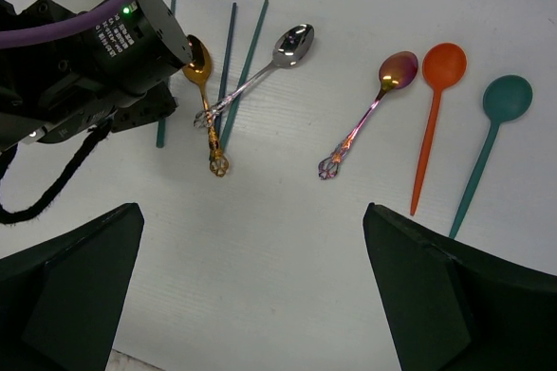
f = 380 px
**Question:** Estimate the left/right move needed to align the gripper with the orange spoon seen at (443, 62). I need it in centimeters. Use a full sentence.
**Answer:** Compared with the fingertips, the orange spoon seen at (443, 62) sits off to the side by 19.1cm to the right.

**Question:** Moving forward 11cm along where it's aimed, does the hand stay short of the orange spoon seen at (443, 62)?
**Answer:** yep

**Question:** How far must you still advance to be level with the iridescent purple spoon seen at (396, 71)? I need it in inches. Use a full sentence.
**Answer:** In the pointing direction, the distance still to close between the jaws and the iridescent purple spoon seen at (396, 71) is 9.1in.

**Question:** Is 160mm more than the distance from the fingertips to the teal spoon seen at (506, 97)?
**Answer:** nope

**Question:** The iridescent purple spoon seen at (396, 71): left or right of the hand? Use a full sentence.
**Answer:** The iridescent purple spoon seen at (396, 71) lies to the gripper's right.

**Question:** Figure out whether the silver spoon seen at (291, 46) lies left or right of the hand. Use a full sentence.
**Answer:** To line up with the silver spoon seen at (291, 46), the gripper must shift right.

